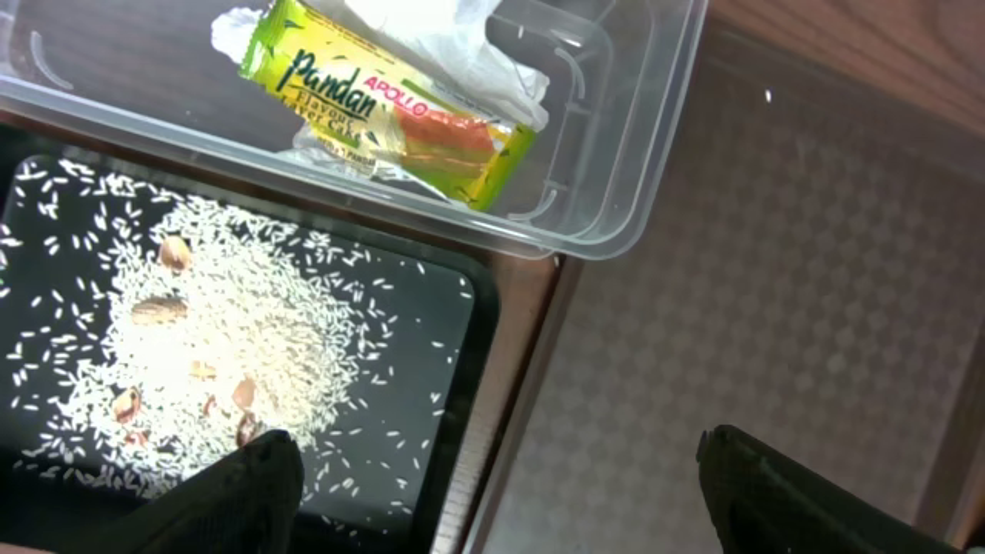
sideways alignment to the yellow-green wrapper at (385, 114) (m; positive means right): -0.055
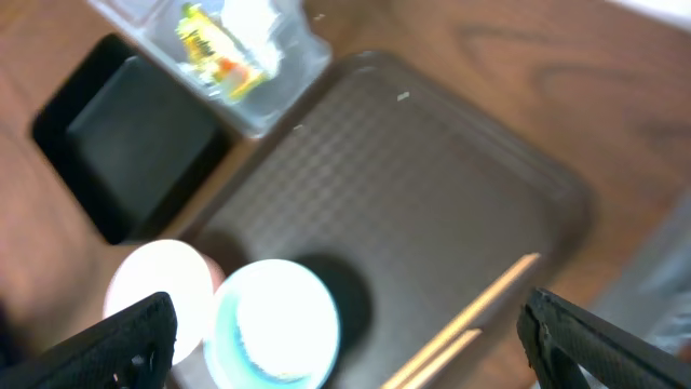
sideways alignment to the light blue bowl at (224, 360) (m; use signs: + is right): -0.108
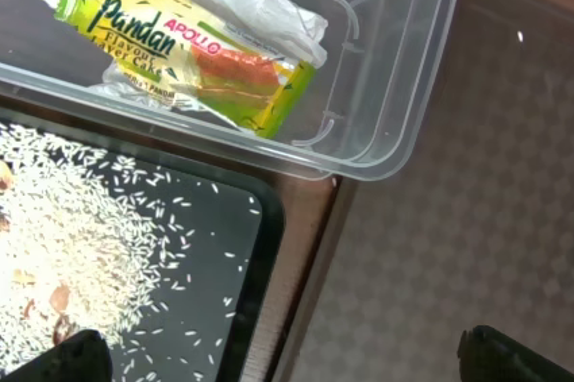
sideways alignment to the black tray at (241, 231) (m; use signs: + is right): -0.026
